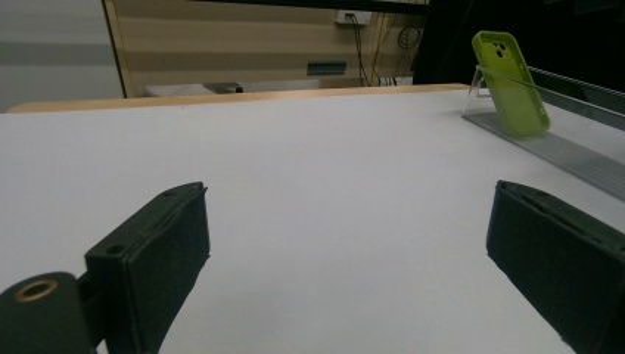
Taking depth into account, what's the distance between the point at (325,241) and the point at (366,313) in cm? A rough figure will do. Just the number. Answer: 6
How far is it from the point at (597,198) over to the point at (102,155) in cm? A rough figure will do. Just the number. Answer: 47
checking depth order, the point at (111,114) or the point at (155,19) nearer the camera? Answer: point at (111,114)
Tell me the distance from the viewpoint to the point at (597,198). I need it in cm. A rough figure will do. Just the number. Answer: 31
Say whether the point at (204,143) sits closer to the lens than the point at (366,313) does. Yes or no? Answer: No.
